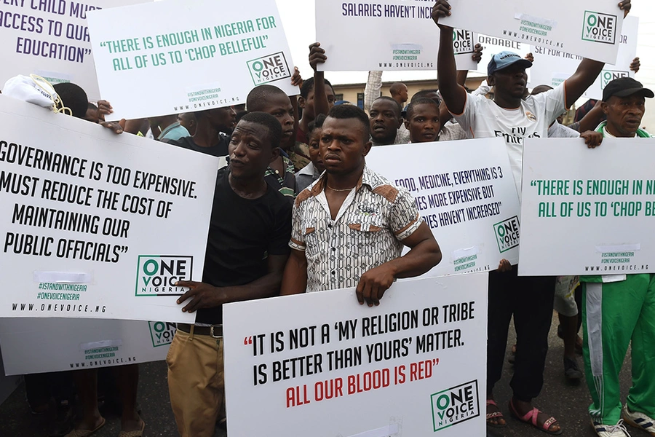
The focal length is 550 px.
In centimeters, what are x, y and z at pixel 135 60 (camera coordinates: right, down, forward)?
(-114, -94, 329)

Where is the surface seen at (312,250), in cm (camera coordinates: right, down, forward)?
(-6, 13, 233)

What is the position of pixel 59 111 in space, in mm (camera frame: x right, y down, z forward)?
(-1073, -429, 2207)

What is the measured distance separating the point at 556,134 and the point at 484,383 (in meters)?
2.64

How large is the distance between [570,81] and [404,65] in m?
1.11

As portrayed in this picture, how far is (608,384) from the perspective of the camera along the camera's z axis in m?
3.21

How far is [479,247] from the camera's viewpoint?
317 cm

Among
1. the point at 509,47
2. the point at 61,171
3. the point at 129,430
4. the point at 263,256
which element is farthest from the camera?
the point at 509,47

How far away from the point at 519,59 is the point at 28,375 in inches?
138

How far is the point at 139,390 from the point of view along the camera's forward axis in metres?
3.92

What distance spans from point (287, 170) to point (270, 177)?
0.46m

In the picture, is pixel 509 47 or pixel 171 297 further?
pixel 509 47

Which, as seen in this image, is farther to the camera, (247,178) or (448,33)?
(448,33)

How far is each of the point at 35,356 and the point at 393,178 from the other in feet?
7.19

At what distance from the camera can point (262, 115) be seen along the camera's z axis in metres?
2.56

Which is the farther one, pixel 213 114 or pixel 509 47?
pixel 509 47

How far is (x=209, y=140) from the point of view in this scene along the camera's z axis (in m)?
3.57

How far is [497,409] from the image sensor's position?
3463 millimetres

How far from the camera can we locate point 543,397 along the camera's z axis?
12.5 ft

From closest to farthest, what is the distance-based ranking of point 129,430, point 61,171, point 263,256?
point 61,171
point 263,256
point 129,430

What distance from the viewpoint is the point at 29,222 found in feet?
6.79

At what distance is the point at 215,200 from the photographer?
8.27 ft

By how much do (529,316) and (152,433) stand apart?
7.92 feet
